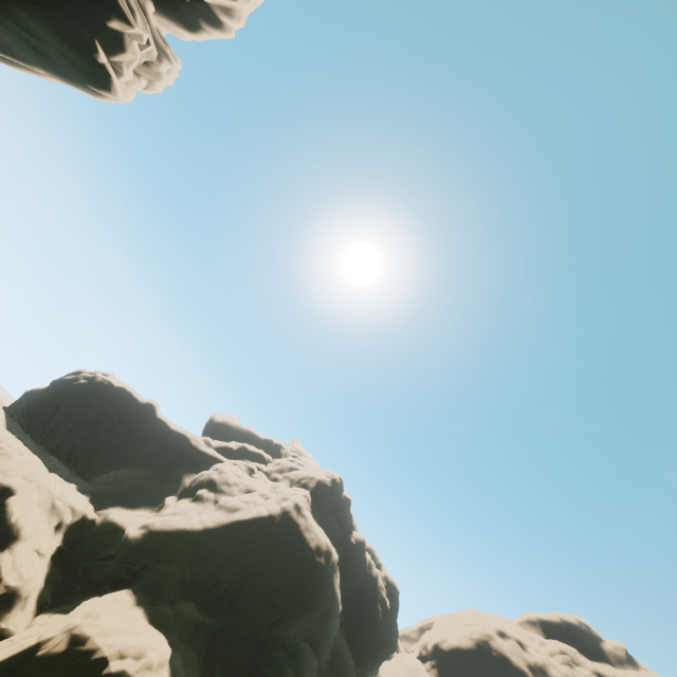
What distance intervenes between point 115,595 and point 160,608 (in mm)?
3775

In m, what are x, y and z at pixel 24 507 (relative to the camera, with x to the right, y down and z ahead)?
(-20.64, 11.11, 22.28)

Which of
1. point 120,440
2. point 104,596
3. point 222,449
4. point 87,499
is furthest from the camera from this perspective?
point 222,449

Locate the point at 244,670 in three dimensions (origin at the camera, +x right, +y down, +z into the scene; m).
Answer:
(-8.30, 29.41, 30.02)

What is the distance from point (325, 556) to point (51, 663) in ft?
84.9

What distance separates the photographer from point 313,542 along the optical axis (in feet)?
128

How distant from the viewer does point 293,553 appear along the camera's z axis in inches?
1459

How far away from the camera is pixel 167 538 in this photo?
31.3 meters

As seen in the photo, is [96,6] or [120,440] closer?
[96,6]

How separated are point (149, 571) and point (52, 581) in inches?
263

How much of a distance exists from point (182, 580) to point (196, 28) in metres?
44.3

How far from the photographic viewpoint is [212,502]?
38375mm

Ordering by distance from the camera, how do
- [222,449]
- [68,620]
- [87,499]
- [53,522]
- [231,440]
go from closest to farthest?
[68,620] → [53,522] → [87,499] → [222,449] → [231,440]

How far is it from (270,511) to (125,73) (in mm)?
40247

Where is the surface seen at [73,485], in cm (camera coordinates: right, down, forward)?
(-2561, 1416, 3272)

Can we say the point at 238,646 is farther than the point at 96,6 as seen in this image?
Yes

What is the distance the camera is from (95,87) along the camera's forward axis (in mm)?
20422

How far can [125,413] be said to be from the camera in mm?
47312

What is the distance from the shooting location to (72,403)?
4544 centimetres

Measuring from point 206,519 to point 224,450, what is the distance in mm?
18140

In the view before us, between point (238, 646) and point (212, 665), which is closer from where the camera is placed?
point (212, 665)

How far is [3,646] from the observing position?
64.4 ft

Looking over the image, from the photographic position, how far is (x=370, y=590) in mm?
54531
